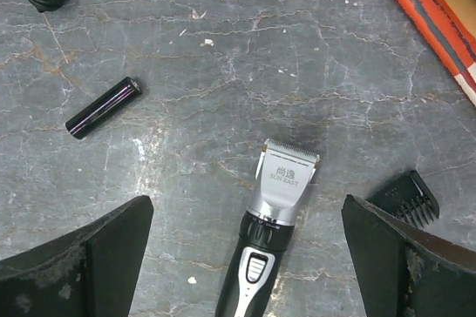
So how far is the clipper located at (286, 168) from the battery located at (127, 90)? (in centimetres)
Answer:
About 14.2 centimetres
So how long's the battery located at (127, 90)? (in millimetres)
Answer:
About 68 millimetres
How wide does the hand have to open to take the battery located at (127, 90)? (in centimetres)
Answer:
About 1.7 centimetres
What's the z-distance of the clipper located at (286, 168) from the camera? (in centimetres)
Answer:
About 25.7 centimetres
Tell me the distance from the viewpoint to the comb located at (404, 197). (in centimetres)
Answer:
About 27.4 centimetres
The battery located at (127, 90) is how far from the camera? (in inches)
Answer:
About 10.8 inches
